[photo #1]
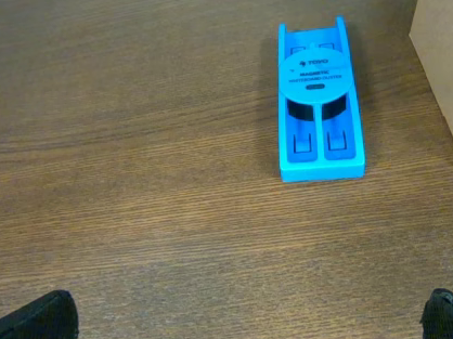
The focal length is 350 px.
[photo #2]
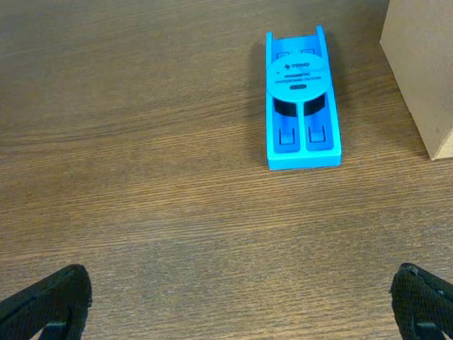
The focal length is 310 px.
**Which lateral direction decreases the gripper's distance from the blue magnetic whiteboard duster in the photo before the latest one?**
right

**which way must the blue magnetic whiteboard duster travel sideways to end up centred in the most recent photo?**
left

